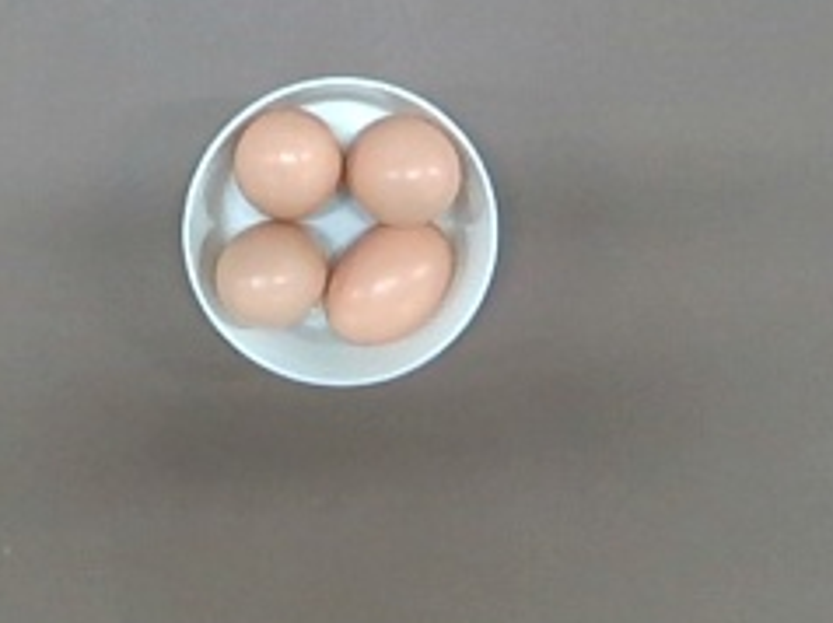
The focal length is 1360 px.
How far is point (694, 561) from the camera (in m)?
0.586
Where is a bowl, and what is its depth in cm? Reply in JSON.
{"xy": [309, 351], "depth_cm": 53.4}
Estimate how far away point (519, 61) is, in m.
0.548
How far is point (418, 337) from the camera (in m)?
0.530
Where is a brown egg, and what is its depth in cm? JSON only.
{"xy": [386, 292], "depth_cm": 50.8}
